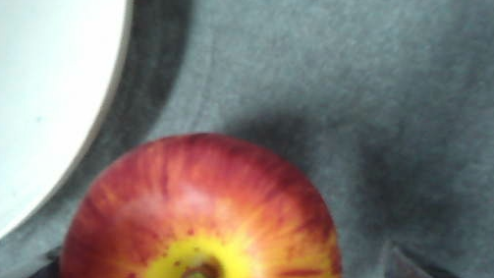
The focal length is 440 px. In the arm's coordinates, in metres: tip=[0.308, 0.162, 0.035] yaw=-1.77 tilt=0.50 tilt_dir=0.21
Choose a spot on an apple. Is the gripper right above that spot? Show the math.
Apple: pixel (201, 269)
Going straight down, the gripper lands at: (233, 254)
Offset right in the image ≈ 0.001 m
Offset up in the image ≈ 0.000 m
Image right, in the arm's axes = (cos(yaw), sin(yaw)) = (cos(-1.77), sin(-1.77)) = (-0.198, -0.980)
Image up, in the arm's axes = (-sin(yaw), cos(yaw)) = (0.980, -0.198)
Move = offset right × image right + offset up × image up = 0.001 × (-0.198, -0.980) + 0.000 × (0.980, -0.198) = (0.000, -0.001) m
Target = tip + move = (0.308, 0.162) + (0.000, -0.001) = (0.308, 0.161) m
Length of the move = √(0.000² + (-0.001)²) = 0.001 m
Lined up (within 0.02 m)? 0.001 < 0.02, so yes
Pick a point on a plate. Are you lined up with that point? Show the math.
Plate: pixel (1, 82)
Going straight down, the gripper lands at: (233, 254)
Offset right in the image ≈ -0.100 m
Offset up in the image ≈ 0.062 m
Image right, in the arm's axes = (cos(yaw), sin(yaw)) = (cos(-1.77), sin(-1.77)) = (-0.198, -0.980)
Image up, in the arm's axes = (-sin(yaw), cos(yaw)) = (0.980, -0.198)
Move = offset right × image right + offset up × image up = -0.100 × (-0.198, -0.980) + 0.062 × (0.980, -0.198) = (0.081, 0.086) m
Target = tip + move = (0.308, 0.162) + (0.081, 0.086) = (0.389, 0.248) m
Length of the move = √(0.081² + 0.086²) = 0.118 m
Lined up (within 0.02 m)? 0.118 ≥ 0.02, so no
